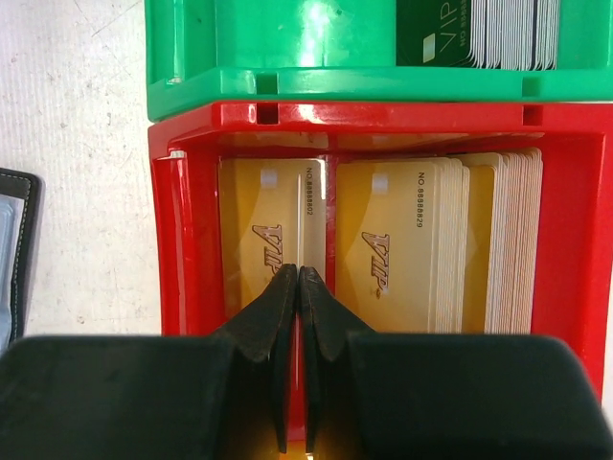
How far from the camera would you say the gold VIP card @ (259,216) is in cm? 19.8 centimetres.
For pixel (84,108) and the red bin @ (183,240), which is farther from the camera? Pixel (84,108).
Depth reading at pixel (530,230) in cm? 15.6 centimetres.
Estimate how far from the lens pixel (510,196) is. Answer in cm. 15.4 centimetres.
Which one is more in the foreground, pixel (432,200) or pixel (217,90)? Pixel (217,90).
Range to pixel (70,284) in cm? 20.4 centimetres.
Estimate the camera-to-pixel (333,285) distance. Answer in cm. 20.5 centimetres.
